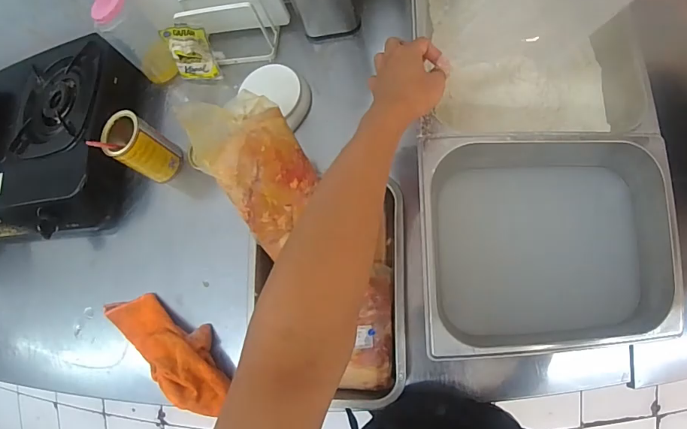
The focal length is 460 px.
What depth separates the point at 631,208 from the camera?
552mm

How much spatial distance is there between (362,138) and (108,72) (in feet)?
1.893

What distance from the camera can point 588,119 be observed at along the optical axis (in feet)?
2.141

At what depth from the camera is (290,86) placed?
69.4 centimetres

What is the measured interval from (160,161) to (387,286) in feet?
1.329

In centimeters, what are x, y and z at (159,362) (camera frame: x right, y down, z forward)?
(-28.6, 21.6, 63.6)

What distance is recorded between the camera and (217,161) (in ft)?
1.897

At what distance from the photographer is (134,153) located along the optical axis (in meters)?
0.632

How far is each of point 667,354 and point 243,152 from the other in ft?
2.209

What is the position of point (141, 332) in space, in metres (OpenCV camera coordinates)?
(-0.327, 0.180, 0.667)

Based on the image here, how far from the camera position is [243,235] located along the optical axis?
709mm

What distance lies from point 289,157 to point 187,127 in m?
0.141

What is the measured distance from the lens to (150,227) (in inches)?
29.32

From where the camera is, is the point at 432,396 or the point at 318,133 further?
the point at 318,133

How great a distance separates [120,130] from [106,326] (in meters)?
0.333

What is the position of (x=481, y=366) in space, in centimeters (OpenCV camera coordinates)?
(31.4, 35.5, 99.9)

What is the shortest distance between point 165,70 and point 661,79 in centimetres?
87.7

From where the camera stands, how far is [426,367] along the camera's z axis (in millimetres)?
1087

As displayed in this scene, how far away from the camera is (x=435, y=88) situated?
1.545ft
